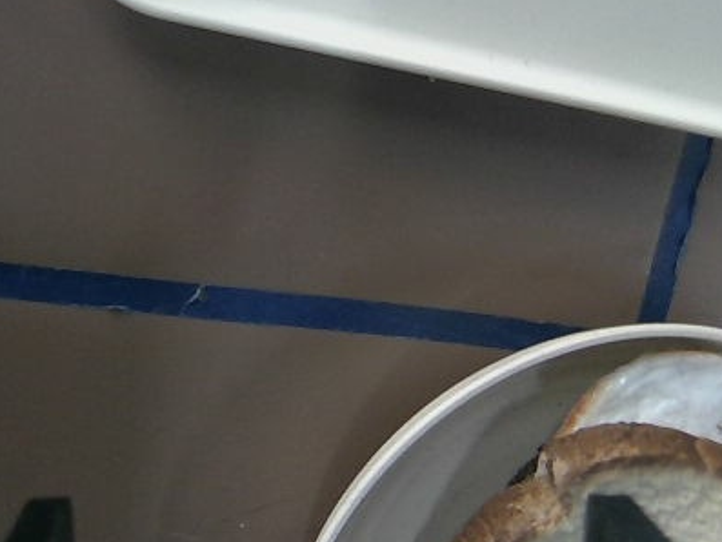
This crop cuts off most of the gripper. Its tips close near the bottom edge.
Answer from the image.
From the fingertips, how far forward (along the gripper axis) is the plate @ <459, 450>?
0.088 m along the approach axis.

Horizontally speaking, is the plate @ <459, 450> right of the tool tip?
yes

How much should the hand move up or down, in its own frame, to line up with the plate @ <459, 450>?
You'd move 0.022 m down.

